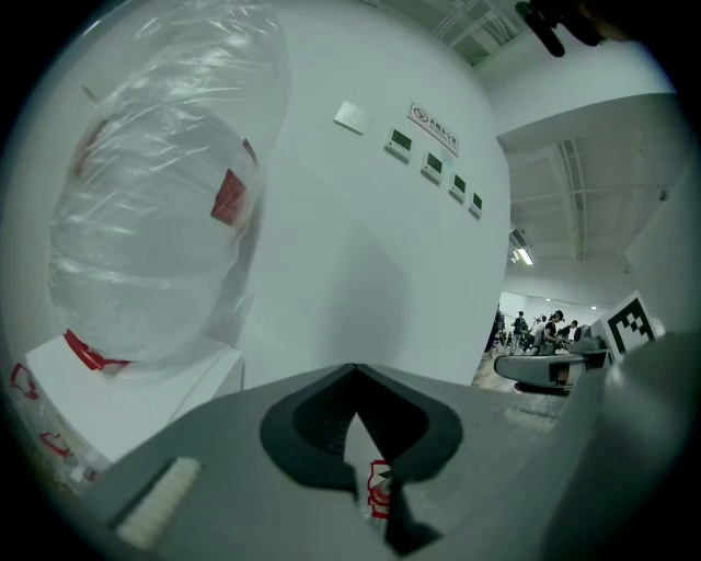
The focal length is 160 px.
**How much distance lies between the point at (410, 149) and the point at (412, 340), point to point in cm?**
56.2

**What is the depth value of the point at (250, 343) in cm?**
30.7

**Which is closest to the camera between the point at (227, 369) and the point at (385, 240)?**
point at (227, 369)

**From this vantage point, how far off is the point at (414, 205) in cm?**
41.2

